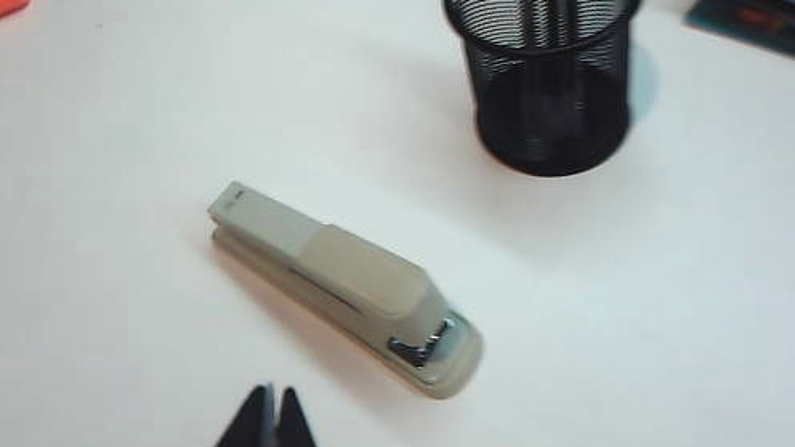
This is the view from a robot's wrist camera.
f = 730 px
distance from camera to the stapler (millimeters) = 318
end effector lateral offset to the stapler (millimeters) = right: 6
